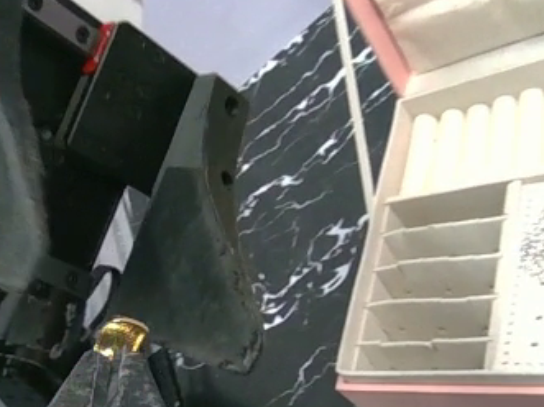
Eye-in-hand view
The straight-line distance between the surface at (523,245) and the surface at (237,381) is 22 cm.
The surface at (122,178) is at a depth of 25 cm.
In this photo, of the surface at (84,235) and the surface at (257,194), the one closer to the camera is the surface at (84,235).
The estimated depth of the surface at (237,381) from the camera is 47 cm.
From the lens, the surface at (523,245) is about 32 cm away.
Measured from the camera, the surface at (296,260) is 51 cm away.
Between the surface at (122,178) and the surface at (339,256), the distance is 25 cm.
